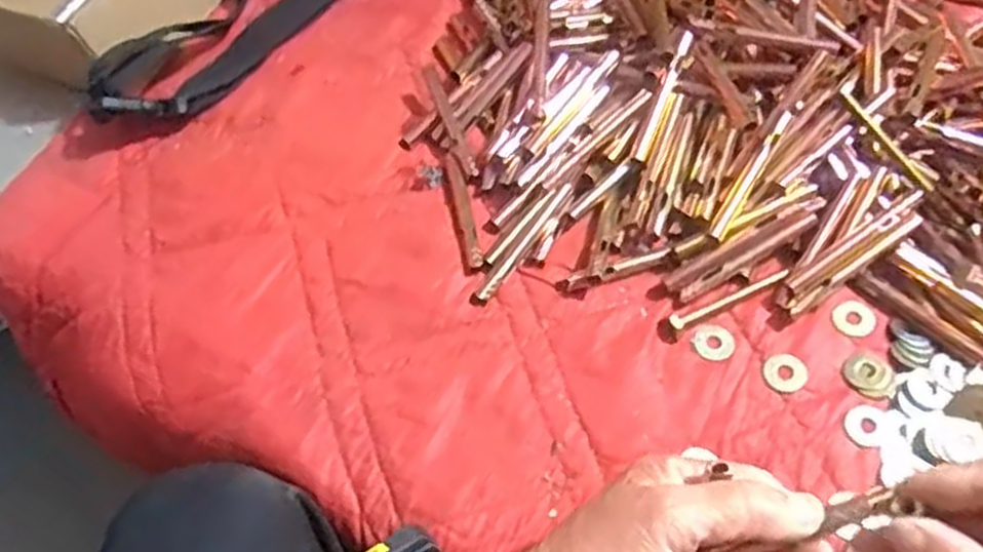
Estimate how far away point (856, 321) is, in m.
0.443
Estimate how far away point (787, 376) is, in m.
0.430
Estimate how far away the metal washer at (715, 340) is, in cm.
44.5
